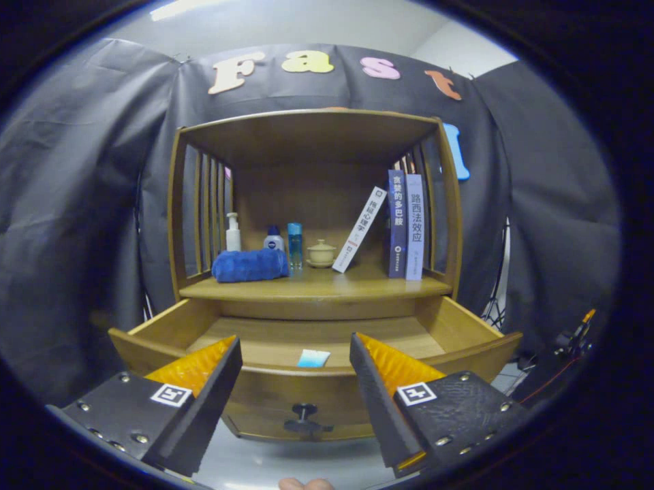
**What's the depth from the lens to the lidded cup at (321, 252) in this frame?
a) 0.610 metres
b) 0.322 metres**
a

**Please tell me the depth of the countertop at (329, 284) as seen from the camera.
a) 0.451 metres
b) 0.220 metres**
a

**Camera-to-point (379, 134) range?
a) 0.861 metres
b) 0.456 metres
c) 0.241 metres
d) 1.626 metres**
b

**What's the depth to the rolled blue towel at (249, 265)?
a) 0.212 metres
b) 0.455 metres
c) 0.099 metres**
b

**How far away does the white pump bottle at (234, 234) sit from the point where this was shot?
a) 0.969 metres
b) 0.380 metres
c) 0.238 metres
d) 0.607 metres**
d

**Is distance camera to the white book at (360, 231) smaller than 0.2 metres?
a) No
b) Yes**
a

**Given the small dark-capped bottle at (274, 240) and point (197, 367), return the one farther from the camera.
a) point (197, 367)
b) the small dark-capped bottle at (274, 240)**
b

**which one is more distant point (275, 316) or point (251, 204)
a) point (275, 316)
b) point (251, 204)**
b

